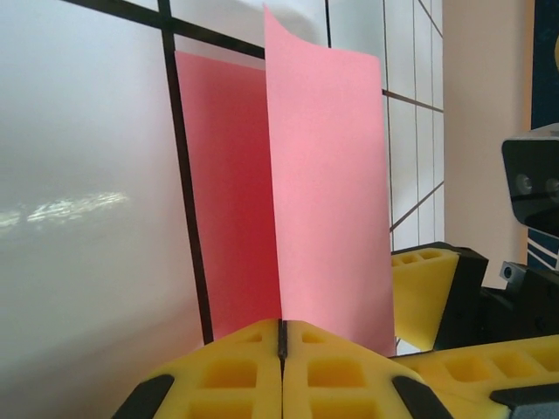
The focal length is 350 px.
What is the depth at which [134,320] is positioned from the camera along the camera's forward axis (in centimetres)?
7.9

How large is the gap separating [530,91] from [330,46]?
471mm

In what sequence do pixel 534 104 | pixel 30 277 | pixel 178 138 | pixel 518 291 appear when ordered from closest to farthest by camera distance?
1. pixel 30 277
2. pixel 178 138
3. pixel 518 291
4. pixel 534 104

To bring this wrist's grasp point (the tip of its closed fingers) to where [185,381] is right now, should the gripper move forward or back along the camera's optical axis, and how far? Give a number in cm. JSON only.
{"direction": "back", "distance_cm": 3.1}

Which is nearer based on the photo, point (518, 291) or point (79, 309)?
point (79, 309)

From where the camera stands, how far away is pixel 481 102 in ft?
1.686

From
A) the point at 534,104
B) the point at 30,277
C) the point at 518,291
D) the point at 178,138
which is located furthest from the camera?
the point at 534,104

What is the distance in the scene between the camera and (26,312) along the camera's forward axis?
0.061m

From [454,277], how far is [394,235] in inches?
3.94

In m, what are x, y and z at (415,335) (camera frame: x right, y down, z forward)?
(0.073, 0.066, 0.181)

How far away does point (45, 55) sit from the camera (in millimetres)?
62

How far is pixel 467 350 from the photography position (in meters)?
0.108

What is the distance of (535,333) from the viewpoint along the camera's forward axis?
14.5 cm

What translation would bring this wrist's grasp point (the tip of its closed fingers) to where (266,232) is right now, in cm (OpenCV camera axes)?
(-0.5, -2.7, 2.9)

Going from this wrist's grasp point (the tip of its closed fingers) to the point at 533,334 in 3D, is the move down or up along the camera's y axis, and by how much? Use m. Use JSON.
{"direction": "down", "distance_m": 0.019}

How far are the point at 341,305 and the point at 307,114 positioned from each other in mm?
66

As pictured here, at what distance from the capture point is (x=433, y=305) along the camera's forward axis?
177mm

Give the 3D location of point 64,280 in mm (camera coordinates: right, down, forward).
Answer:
(-41, 13, 66)

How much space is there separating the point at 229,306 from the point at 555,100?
576 mm

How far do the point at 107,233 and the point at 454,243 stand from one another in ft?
1.948

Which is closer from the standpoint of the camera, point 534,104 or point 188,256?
point 188,256

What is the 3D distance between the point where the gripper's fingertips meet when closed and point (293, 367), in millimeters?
27

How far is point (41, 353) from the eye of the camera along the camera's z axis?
6.3cm

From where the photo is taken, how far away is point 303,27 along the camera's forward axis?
0.143 m

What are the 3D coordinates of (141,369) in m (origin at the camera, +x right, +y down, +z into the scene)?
(-0.032, 0.037, 0.080)

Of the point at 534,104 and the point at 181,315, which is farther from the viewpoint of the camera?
the point at 534,104

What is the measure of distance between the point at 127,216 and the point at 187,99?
3.5cm
